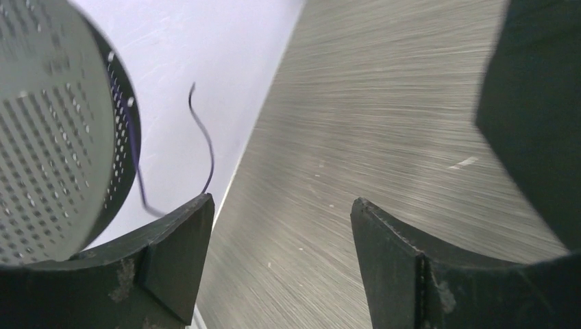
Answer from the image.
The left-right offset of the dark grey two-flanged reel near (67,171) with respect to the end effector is 9 centimeters left.
